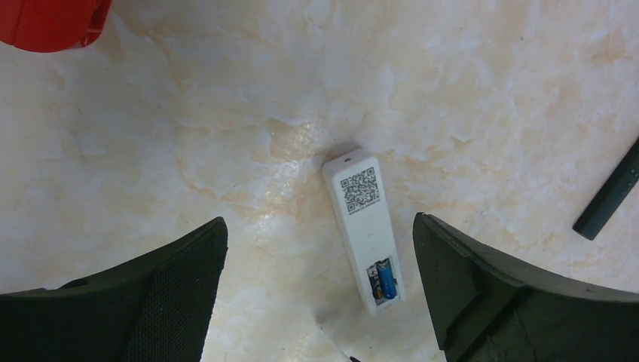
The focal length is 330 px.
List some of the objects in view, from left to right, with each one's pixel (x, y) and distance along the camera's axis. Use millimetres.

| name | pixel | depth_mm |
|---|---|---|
| white remote control | [353, 182] | 216 |
| blue battery | [384, 270] | 265 |

